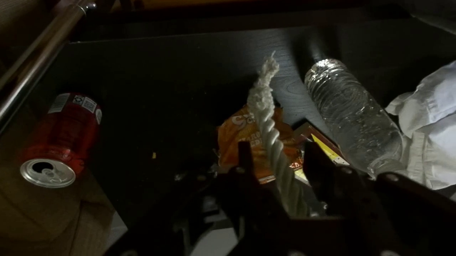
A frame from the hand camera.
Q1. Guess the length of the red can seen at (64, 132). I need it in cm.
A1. I make the red can seen at (64, 132) about 12.5 cm.

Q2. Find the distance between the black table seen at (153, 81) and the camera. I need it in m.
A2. I'd say 0.370 m.

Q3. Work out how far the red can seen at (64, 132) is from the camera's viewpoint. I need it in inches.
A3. 12.1 in.

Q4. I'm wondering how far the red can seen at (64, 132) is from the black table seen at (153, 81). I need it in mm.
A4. Looks like 128 mm.

